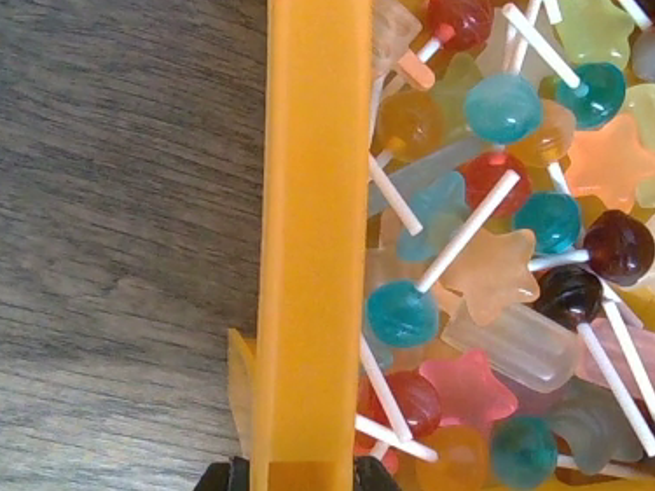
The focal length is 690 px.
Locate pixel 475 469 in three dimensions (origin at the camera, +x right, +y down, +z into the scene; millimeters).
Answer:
(30, 46, 141)

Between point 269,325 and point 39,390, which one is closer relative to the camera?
point 269,325

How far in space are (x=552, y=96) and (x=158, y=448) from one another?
11.0 cm

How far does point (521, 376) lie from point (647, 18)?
0.08 m

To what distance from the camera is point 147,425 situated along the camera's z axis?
141mm

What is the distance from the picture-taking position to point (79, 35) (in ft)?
0.45

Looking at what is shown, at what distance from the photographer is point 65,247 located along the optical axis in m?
0.14

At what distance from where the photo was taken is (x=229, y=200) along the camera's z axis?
0.14 metres

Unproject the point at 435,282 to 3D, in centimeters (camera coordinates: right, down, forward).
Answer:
(2.2, 0.7, 14.1)

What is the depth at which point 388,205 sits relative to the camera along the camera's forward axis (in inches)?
5.42

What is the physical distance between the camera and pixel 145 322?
14.0cm

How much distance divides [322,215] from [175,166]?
81 millimetres

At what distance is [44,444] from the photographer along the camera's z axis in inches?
5.35

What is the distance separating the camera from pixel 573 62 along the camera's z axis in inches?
5.78

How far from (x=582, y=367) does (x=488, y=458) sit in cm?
2.8

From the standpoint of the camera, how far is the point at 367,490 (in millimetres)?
72

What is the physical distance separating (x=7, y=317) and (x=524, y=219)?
0.11 m

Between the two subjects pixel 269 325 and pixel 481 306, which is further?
pixel 481 306

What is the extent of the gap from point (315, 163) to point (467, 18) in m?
0.09

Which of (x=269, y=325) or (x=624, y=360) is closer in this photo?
(x=269, y=325)

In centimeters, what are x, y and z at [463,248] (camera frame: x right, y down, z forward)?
(2.8, 0.1, 14.1)
